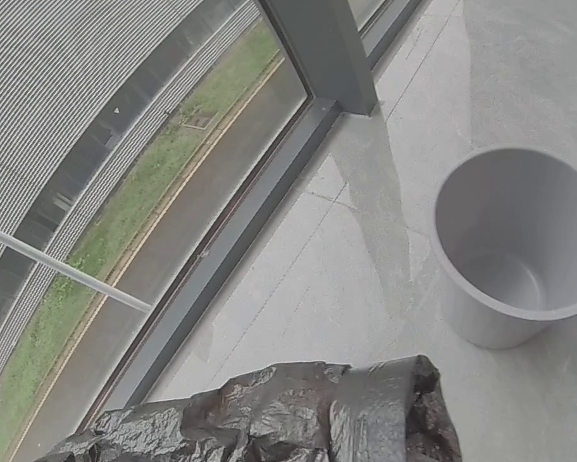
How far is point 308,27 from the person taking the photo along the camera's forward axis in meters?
0.653

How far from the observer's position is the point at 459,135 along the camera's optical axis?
2.335ft

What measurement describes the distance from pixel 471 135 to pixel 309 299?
0.511 m

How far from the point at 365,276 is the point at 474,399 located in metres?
0.286

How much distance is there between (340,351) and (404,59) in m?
0.831

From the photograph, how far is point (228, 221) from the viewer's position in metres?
0.755

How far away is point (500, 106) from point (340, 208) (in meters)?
0.467

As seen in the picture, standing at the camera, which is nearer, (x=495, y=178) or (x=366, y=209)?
(x=495, y=178)

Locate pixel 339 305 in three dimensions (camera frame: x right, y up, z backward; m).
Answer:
(0.098, -0.138, -0.609)

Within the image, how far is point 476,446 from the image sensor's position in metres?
0.403

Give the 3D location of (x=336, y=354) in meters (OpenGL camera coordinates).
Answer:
(0.091, -0.217, -0.560)

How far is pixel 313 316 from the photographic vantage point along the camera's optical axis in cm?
61.5

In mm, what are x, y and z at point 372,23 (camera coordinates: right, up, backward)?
(288, 674, -999)

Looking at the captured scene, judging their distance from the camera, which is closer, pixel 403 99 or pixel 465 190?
pixel 465 190

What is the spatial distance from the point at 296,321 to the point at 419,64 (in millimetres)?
777

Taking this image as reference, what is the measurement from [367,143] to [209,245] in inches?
17.49

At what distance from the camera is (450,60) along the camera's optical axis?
849 mm

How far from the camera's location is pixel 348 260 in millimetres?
651

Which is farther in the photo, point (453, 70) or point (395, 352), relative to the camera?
point (453, 70)

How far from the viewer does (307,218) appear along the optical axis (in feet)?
2.438

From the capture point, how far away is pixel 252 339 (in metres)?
0.632
